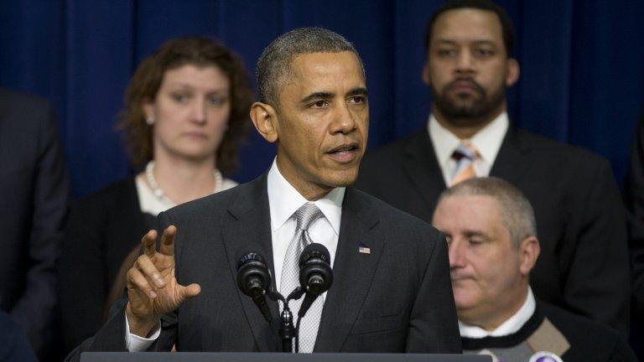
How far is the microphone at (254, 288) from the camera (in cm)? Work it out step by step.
Edges: (250, 252), (270, 321)
Physical size parallel to the image plane ≈ 10.4 cm
Size in pixels = √((270 - 250)² + (321 - 252)²) = 72 px
Focal length ≈ 6160 px
Distance = focal length · physical size / size in pixels = 6160 · 10.4 / 72 = 889.8 cm
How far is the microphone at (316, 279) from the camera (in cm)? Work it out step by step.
Edges: (309, 244), (308, 310)
Physical size parallel to the image plane ≈ 9.5 cm
Size in pixels = √((309 - 308)² + (310 - 244)²) = 66 px
Distance = focal length · physical size / size in pixels = 6160 · 9.5 / 66 = 886.7 cm
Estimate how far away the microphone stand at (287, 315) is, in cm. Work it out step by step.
Edges: (280, 293), (285, 352)
Physical size parallel to the image plane ≈ 8.6 cm
Size in pixels = √((285 - 280)² + (352 - 293)²) = 59 px
Distance = focal length · physical size / size in pixels = 6160 · 8.6 / 59 = 897.9 cm
